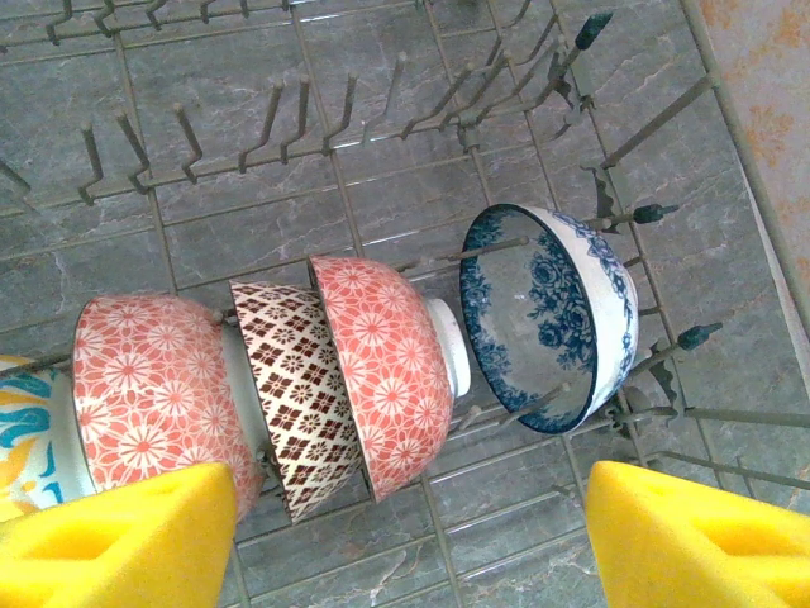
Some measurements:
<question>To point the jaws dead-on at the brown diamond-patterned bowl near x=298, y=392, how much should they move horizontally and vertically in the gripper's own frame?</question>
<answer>left: 1.7 inches, down: 1.7 inches</answer>
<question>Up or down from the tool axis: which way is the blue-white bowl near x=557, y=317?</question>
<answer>down</answer>
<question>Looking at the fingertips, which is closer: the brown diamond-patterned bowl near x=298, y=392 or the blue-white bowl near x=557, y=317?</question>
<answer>the brown diamond-patterned bowl</answer>
